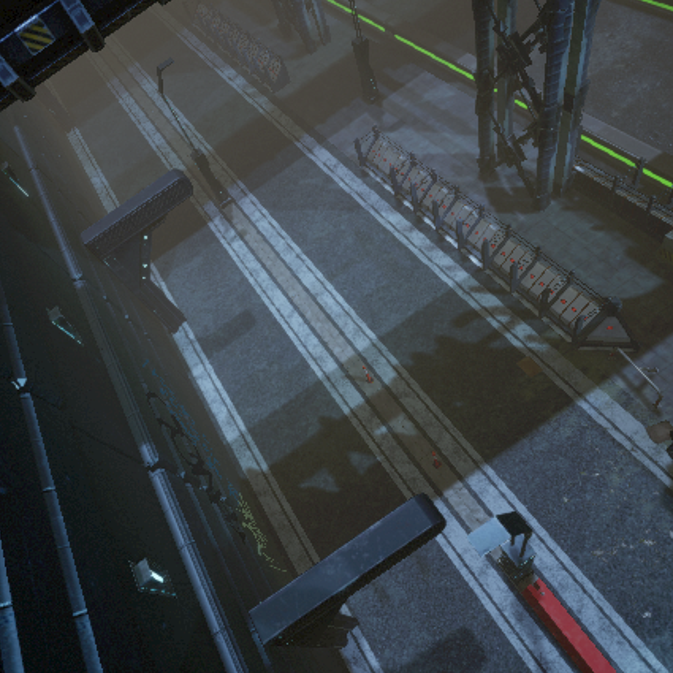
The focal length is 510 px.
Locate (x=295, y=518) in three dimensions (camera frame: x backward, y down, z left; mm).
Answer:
(-13719, 5147, 1177)

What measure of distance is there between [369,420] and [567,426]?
5.17 meters

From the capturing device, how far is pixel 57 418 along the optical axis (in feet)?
21.5

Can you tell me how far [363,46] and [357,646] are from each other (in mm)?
20547

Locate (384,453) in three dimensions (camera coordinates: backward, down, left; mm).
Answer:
(-14089, 3349, -1300)

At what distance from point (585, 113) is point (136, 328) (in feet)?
56.0

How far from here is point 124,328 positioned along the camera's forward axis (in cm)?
1277

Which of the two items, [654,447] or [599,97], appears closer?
[654,447]

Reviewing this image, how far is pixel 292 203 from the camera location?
20665 mm

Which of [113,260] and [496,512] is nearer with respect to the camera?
[496,512]

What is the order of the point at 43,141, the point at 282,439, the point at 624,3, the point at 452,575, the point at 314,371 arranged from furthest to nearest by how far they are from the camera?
the point at 624,3
the point at 43,141
the point at 314,371
the point at 282,439
the point at 452,575

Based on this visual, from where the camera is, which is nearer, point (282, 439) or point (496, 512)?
point (496, 512)

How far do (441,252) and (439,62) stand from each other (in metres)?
11.6

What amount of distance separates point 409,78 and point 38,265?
17817 millimetres

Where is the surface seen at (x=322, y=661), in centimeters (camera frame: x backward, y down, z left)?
(-1060, 723, 33)

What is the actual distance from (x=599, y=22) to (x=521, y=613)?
75.9 ft

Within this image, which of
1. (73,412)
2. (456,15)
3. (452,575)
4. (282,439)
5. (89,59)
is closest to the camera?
(73,412)

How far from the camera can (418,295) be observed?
16.7 meters

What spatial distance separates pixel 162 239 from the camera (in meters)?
21.8

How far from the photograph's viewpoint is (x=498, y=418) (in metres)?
13.8

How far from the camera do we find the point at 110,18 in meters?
7.93

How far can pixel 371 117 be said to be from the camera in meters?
22.1

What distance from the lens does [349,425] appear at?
14.8 meters
